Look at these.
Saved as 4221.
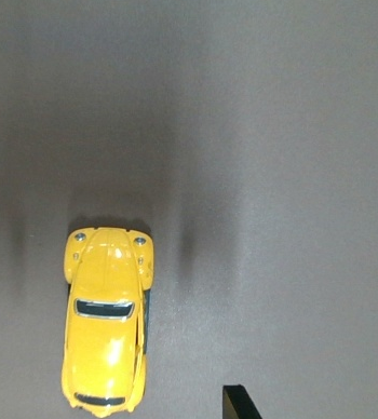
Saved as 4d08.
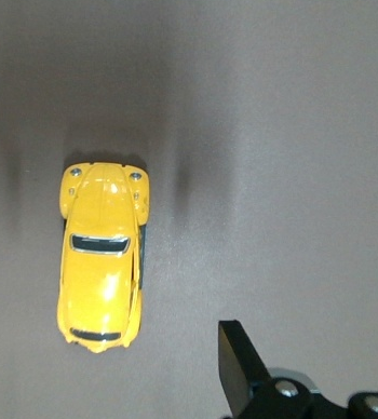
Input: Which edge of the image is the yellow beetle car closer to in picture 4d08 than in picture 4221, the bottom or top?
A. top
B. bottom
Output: A.
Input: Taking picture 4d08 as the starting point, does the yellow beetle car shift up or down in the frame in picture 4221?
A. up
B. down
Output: B.
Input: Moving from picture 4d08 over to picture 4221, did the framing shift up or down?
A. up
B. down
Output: A.
